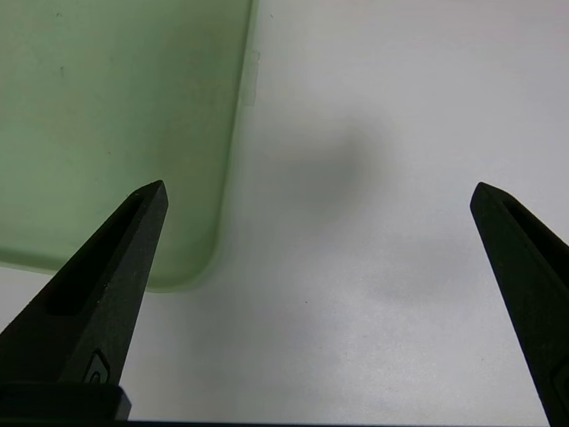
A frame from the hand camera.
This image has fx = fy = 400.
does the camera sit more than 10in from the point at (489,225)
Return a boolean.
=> false
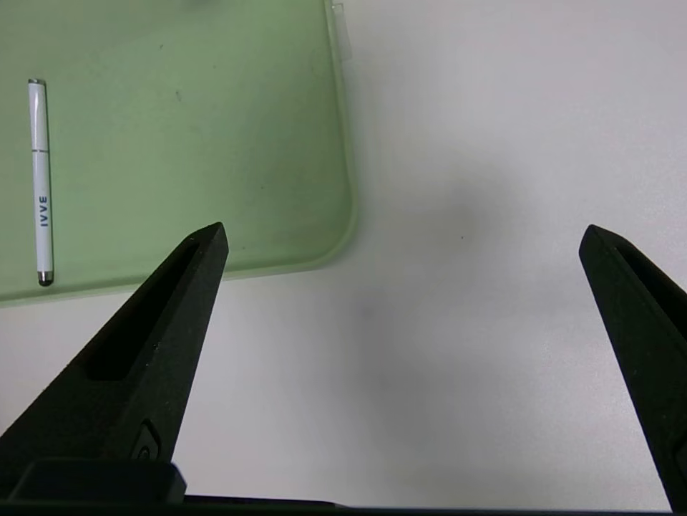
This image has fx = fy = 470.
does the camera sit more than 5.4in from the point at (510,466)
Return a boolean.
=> true
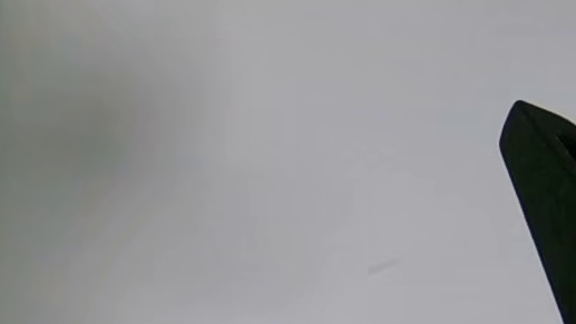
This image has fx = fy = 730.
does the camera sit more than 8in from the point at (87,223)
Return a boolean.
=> true
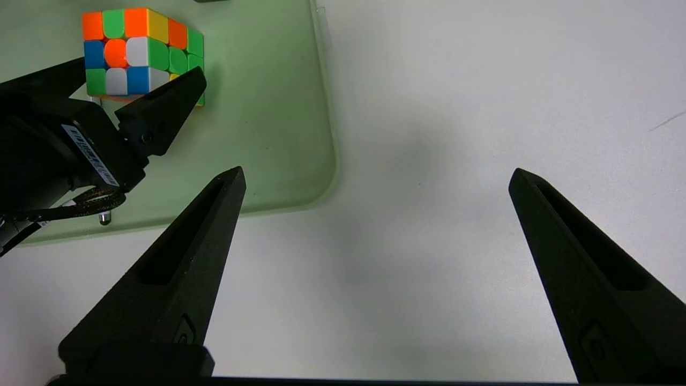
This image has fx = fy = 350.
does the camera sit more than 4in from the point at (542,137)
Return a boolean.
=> true
